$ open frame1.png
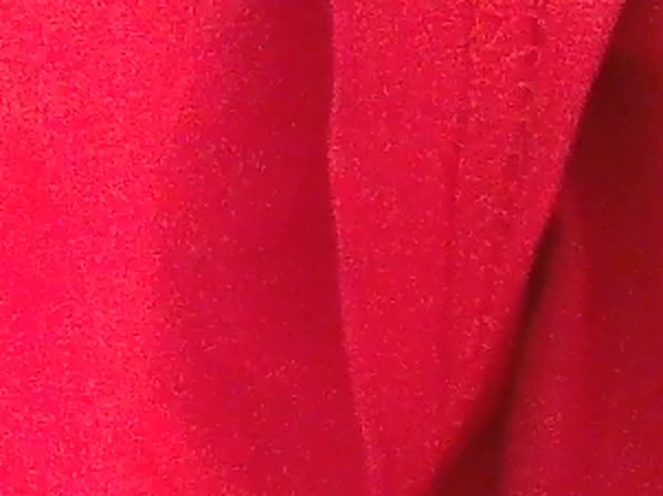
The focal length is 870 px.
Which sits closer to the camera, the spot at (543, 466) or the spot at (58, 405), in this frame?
the spot at (543, 466)
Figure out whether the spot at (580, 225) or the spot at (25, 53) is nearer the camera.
the spot at (580, 225)
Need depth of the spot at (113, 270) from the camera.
11.3 centimetres
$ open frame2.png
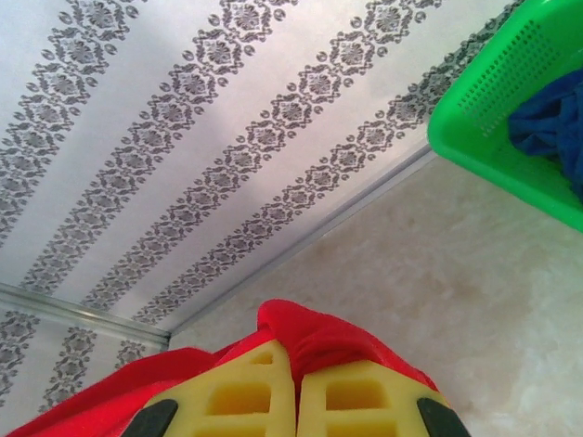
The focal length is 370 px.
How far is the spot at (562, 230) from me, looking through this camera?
39.7 centimetres
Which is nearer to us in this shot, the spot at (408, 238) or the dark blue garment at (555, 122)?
the dark blue garment at (555, 122)
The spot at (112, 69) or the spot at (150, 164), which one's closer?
the spot at (112, 69)
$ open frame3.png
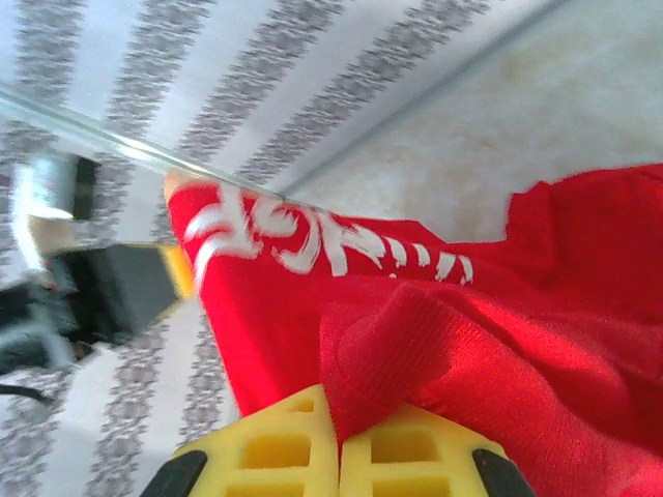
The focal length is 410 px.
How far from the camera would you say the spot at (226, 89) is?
66.5 centimetres
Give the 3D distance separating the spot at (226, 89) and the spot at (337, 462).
69.5 centimetres
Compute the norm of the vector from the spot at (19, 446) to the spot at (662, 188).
85.8 centimetres
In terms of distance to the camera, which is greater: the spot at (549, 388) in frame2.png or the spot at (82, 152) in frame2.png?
the spot at (82, 152) in frame2.png
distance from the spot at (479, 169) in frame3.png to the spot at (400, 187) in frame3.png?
13.3 centimetres
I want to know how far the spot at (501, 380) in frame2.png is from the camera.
37.7 centimetres
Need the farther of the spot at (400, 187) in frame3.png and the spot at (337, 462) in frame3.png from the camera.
the spot at (400, 187) in frame3.png
